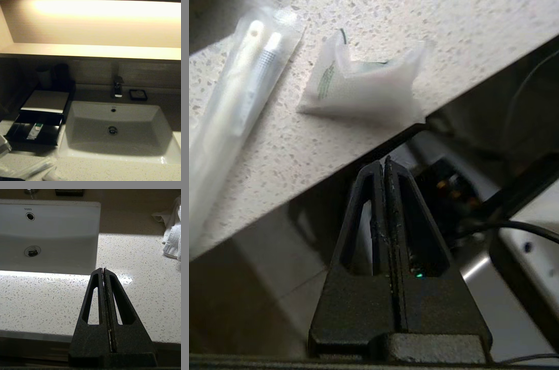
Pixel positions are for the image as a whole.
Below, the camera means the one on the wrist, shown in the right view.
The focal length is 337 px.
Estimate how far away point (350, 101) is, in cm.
24.7
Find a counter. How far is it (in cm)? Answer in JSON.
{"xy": [315, 138], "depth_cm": 24.8}
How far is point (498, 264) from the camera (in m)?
0.298
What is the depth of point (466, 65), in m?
0.267
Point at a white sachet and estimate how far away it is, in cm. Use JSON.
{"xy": [363, 92], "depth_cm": 24.9}
